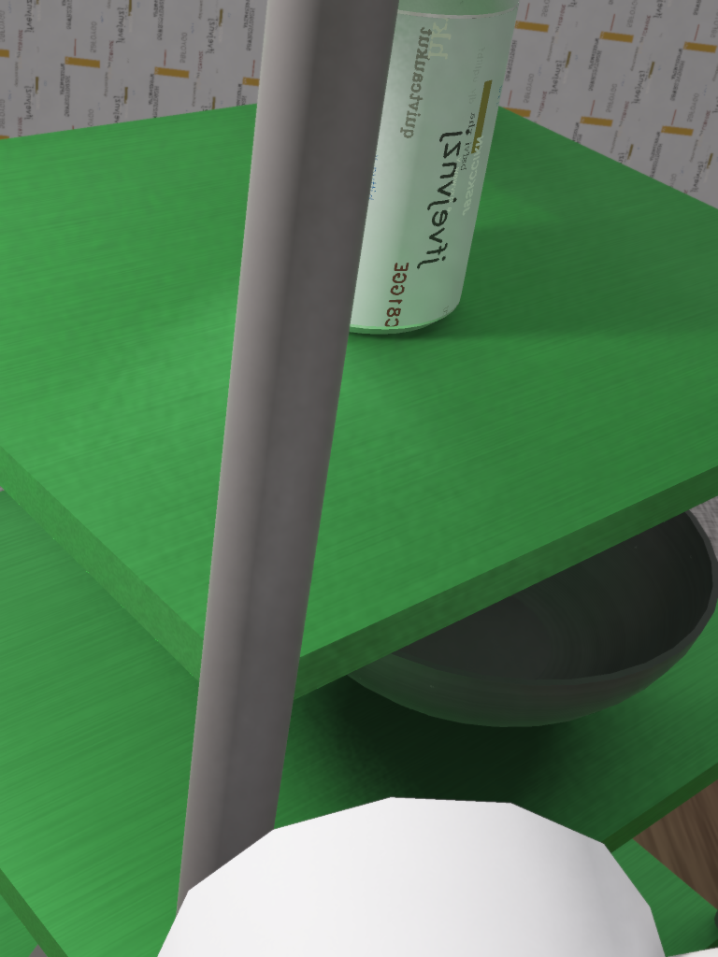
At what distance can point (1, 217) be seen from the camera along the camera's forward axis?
1.614 feet

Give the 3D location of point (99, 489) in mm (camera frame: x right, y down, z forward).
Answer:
(-68, 3, 362)

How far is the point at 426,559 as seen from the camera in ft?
1.169

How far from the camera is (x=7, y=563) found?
0.602 m

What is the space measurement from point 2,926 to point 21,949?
17 mm

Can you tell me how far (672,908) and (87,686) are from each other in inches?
13.66

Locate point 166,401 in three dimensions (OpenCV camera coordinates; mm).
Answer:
(-56, -23, 403)

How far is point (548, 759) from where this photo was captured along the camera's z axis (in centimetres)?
54.7

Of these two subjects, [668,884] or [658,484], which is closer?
[658,484]

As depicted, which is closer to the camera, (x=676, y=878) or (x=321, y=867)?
(x=321, y=867)

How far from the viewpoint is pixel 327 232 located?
0.239 meters

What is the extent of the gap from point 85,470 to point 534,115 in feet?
7.478

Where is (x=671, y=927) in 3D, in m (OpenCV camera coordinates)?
(0.159, 0.229, 0.704)

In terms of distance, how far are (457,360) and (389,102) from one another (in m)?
0.087

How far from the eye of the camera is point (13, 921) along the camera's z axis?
652 millimetres

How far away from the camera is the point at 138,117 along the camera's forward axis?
246.7 cm

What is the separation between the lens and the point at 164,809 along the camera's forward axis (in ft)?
1.634

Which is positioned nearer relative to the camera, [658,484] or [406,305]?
[658,484]

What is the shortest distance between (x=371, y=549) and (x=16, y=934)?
1.265 ft

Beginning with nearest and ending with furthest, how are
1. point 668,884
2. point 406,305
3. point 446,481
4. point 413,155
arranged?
point 446,481 → point 413,155 → point 406,305 → point 668,884

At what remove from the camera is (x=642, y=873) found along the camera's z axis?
0.731 meters

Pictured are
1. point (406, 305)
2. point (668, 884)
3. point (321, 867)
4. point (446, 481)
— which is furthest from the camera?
point (668, 884)

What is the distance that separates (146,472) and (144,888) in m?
0.171
